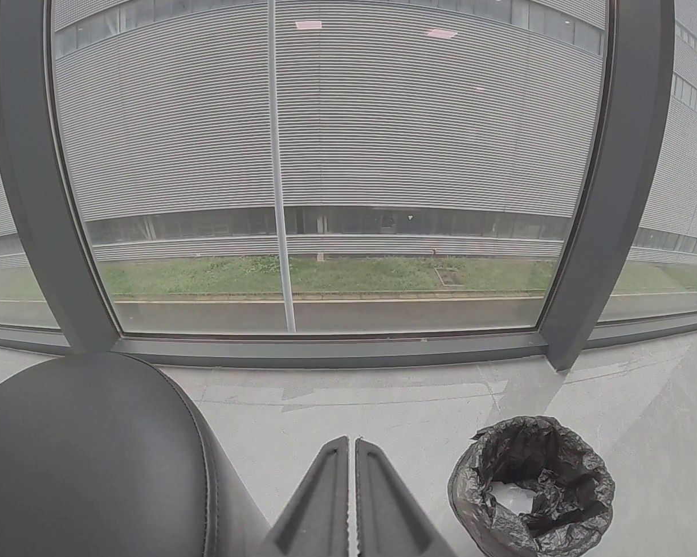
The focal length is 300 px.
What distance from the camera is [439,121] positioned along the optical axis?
59.5 cm

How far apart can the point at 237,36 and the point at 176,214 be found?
429 millimetres

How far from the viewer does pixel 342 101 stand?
1.863 ft

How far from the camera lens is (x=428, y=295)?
813 millimetres

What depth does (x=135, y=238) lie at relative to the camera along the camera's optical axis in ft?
2.23

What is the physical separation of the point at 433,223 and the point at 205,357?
28.08 inches

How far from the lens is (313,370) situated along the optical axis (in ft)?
2.61

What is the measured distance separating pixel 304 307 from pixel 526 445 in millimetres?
615

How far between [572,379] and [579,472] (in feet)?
1.82

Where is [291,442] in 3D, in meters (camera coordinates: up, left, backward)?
(-0.368, 0.128, -0.603)

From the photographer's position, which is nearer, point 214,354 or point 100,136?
point 100,136

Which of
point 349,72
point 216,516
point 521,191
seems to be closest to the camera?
point 216,516

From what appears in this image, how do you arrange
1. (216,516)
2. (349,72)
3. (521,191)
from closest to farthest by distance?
(216,516) < (349,72) < (521,191)

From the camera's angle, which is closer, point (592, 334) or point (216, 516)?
point (216, 516)

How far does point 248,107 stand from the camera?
560 millimetres

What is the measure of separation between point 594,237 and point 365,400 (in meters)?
0.74

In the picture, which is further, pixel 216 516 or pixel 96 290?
pixel 96 290

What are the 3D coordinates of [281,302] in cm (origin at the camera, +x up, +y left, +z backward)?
(-6.4, 18.3, -79.5)

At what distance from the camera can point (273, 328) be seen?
0.84 meters

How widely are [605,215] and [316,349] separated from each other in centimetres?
85.8

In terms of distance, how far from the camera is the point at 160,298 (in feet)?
2.52

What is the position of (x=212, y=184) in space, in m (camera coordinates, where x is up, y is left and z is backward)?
(0.220, 0.314, -0.633)

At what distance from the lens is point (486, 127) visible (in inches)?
23.74
